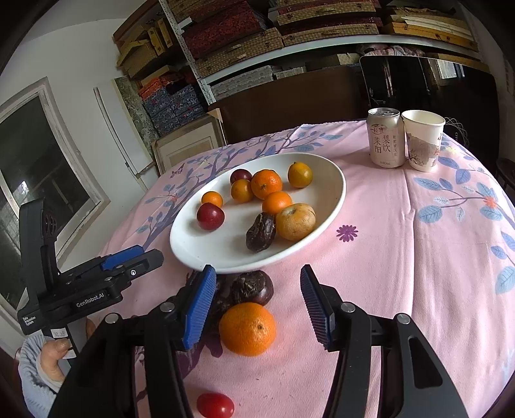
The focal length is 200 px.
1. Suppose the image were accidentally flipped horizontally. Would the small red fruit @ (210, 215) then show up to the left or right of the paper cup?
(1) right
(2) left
(1) right
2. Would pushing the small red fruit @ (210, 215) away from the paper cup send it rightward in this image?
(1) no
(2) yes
(1) no
